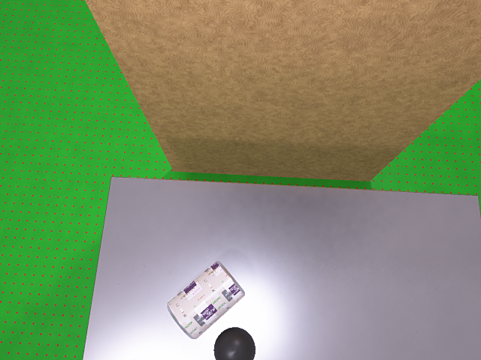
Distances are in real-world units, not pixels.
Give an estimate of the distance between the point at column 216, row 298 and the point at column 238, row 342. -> 0.074 meters.
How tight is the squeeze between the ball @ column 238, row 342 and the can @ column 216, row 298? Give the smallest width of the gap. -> 0.018 meters.
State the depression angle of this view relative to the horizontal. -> 73°.
